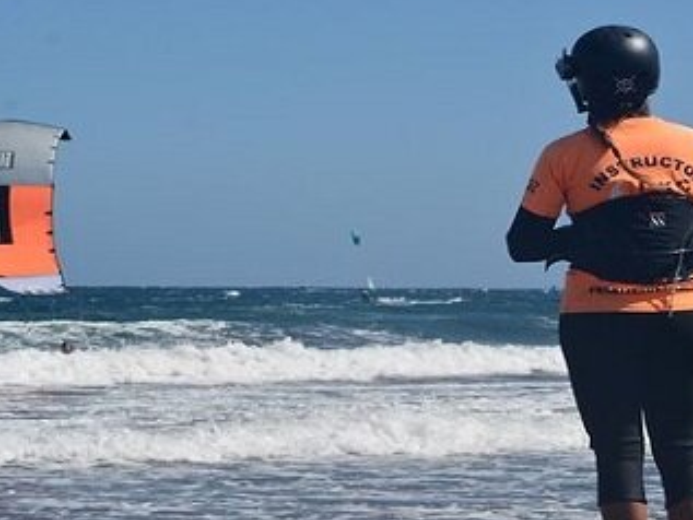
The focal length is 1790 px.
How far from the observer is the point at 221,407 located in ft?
53.9

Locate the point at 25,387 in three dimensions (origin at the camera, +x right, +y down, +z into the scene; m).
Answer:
(-3.68, 1.47, 20.49)

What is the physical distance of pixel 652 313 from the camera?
4661 mm

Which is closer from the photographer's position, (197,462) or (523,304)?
(197,462)

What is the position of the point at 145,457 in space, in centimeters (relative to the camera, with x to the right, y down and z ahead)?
(-131, 129, 1162)

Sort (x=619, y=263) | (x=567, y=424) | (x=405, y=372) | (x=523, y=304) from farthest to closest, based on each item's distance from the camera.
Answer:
(x=523, y=304), (x=405, y=372), (x=567, y=424), (x=619, y=263)

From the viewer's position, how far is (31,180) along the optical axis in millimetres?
8328

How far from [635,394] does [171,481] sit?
5934 millimetres

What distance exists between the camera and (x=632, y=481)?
4791 millimetres

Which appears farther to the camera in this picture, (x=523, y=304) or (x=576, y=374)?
(x=523, y=304)

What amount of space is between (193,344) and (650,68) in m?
25.3

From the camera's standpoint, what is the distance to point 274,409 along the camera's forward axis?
1588 cm

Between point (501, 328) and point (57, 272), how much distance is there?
2752cm

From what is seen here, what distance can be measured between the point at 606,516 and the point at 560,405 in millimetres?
11587

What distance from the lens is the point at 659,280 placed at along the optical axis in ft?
15.3

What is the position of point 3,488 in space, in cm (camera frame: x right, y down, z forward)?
(-193, 129, 1006)

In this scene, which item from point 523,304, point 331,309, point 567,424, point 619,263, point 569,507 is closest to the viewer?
point 619,263

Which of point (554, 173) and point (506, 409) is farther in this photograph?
point (506, 409)

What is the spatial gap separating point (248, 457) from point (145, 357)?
40.8 ft

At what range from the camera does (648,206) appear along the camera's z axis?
467cm

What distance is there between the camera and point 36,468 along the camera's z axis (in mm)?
11107

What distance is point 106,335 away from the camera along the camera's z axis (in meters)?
30.4

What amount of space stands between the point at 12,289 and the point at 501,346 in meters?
22.8
